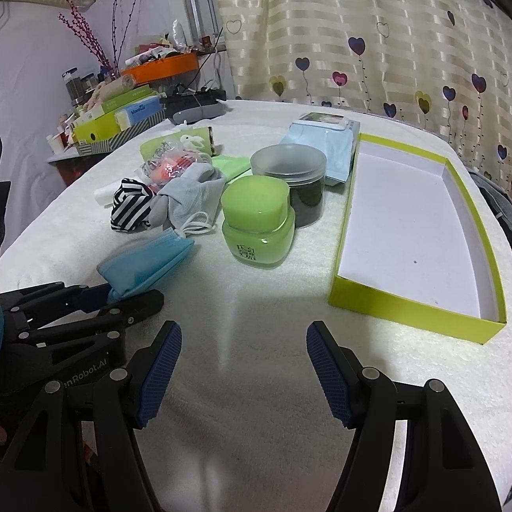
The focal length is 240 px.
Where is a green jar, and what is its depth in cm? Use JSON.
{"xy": [257, 228], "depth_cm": 16.5}
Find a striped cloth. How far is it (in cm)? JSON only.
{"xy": [130, 206], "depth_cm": 22.3}
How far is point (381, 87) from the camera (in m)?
0.476
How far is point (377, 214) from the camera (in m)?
0.220
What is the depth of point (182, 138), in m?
0.314
